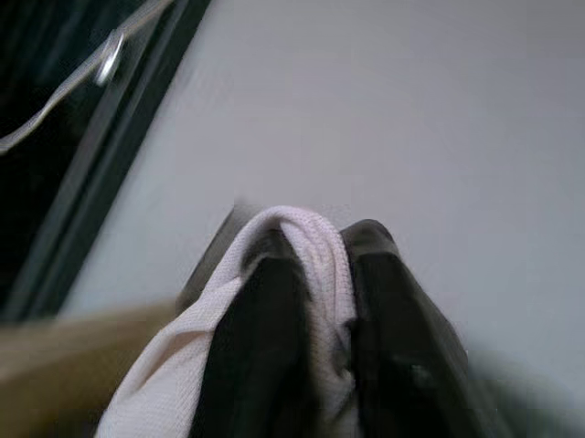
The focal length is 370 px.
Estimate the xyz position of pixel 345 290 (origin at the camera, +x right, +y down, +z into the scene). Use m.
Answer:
(0.010, 0.014, 0.070)

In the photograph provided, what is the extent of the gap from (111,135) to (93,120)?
0.036 m

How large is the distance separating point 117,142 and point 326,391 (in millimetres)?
677

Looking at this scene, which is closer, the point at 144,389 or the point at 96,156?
the point at 144,389

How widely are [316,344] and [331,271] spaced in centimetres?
1.5

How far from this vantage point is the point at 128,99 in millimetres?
636

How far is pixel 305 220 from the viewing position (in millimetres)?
84

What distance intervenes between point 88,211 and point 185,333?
0.686 meters

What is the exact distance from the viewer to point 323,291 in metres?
0.071

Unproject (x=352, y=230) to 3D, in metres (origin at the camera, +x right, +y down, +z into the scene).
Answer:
(0.014, 0.004, 0.087)

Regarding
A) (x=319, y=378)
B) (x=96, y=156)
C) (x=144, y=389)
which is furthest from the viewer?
(x=96, y=156)

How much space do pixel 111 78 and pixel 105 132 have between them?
0.306ft

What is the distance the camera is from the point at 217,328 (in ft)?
0.209

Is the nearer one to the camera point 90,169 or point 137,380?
point 137,380

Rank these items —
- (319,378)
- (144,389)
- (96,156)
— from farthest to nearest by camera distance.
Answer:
(96,156), (144,389), (319,378)

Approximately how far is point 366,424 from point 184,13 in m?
0.728

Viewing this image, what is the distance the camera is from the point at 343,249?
3.03 inches

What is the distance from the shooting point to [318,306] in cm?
6.8

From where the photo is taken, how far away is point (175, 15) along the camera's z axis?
0.640m

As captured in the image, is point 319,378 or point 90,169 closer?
point 319,378

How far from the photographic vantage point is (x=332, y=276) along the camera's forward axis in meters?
0.073

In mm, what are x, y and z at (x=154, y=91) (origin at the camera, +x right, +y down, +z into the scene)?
(-243, -217, 648)

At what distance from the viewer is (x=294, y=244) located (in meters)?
0.080
